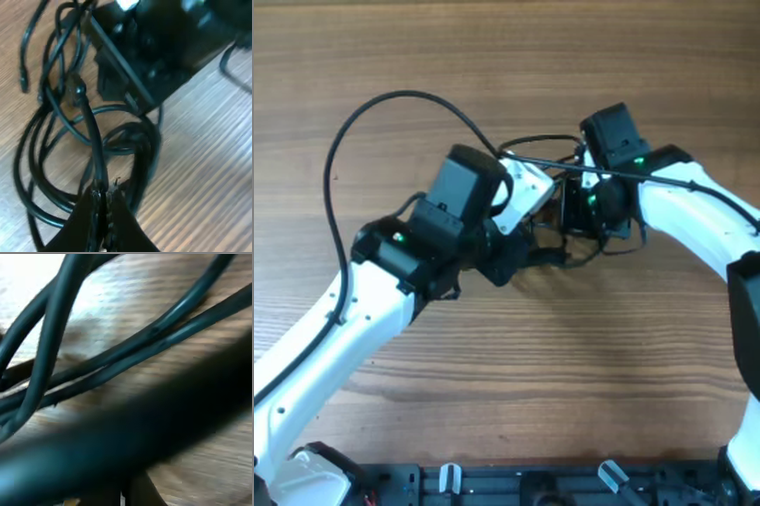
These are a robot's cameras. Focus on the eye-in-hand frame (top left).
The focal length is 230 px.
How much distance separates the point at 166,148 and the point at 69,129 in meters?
0.109

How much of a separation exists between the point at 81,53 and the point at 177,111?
0.127 meters

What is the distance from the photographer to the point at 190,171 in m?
0.257

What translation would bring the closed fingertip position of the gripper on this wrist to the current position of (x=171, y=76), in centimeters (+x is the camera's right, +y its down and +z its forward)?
(3.8, -6.5, 4.9)

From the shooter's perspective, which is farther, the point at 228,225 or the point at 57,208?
the point at 228,225

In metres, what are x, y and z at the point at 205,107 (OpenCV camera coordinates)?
(0.092, -0.022, 0.274)

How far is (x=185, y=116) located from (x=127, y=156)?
82 mm

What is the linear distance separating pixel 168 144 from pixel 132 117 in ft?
0.163

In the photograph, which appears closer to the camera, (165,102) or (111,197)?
(111,197)

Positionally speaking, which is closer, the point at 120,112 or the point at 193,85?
the point at 120,112

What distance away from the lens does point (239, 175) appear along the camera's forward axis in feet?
0.873

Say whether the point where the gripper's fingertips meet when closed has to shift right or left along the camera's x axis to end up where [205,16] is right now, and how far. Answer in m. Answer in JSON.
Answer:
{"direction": "right", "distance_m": 0.048}

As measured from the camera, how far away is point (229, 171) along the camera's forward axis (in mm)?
265

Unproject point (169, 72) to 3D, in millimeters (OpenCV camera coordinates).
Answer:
(27, -33, 143)

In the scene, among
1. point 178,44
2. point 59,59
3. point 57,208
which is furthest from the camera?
point 59,59

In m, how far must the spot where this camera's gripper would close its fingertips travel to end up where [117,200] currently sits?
0.013

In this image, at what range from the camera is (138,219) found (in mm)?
237

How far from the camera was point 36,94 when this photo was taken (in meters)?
0.241

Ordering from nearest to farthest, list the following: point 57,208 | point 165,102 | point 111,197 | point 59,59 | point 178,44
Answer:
point 111,197 < point 178,44 < point 57,208 < point 59,59 < point 165,102

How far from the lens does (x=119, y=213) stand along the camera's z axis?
7.6cm

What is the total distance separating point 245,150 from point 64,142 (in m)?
0.205

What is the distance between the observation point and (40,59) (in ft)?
0.817

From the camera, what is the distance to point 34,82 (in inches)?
9.57

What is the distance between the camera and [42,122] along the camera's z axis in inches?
9.00

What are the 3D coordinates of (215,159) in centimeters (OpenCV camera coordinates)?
(9.9, 3.8, 26.4)

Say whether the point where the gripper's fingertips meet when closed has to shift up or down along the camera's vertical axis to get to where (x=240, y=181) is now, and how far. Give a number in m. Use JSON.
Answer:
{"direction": "down", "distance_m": 0.027}
